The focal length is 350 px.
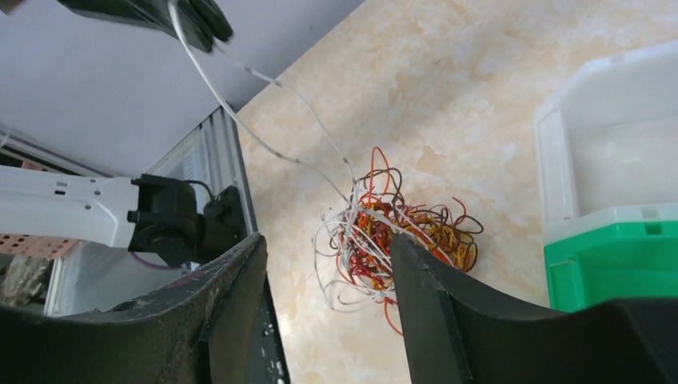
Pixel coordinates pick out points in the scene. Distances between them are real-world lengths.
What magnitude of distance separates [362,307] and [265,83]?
479 mm

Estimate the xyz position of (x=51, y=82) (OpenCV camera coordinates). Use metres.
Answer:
(-0.460, -0.179, 0.545)

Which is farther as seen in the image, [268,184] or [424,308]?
[268,184]

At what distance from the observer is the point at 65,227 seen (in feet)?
1.11

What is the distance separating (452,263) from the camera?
30.2 cm

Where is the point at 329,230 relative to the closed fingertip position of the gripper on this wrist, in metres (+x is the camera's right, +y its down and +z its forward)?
(-0.008, 0.023, 0.263)

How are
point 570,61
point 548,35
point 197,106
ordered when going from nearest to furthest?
1. point 570,61
2. point 548,35
3. point 197,106

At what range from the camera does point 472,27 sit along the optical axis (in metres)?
0.41

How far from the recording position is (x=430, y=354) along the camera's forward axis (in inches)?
3.57

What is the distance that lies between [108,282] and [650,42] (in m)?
0.84

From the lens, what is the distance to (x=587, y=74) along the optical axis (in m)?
0.24

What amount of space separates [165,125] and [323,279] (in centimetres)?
48.0

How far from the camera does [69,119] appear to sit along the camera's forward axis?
598mm

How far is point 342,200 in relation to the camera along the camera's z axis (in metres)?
0.42

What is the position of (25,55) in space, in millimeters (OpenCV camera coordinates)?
(-465, -206, 508)

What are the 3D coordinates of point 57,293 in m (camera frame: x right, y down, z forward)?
(-0.617, 0.216, 0.747)

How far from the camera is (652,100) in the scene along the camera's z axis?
255mm

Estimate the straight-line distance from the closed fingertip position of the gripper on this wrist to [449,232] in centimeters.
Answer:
19.6

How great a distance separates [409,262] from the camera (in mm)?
115

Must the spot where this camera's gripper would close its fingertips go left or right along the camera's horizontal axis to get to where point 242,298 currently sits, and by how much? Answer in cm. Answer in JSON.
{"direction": "left", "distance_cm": 2.6}

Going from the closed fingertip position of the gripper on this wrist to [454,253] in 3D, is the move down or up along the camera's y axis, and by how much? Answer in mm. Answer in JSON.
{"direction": "down", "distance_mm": 32}

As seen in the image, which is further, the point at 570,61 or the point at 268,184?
the point at 268,184

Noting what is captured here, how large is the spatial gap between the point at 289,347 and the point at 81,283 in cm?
57.1

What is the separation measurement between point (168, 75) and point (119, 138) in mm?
168

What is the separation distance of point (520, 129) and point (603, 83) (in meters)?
0.09

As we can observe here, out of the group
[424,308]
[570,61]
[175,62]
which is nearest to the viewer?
[424,308]

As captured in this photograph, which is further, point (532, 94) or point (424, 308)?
point (532, 94)
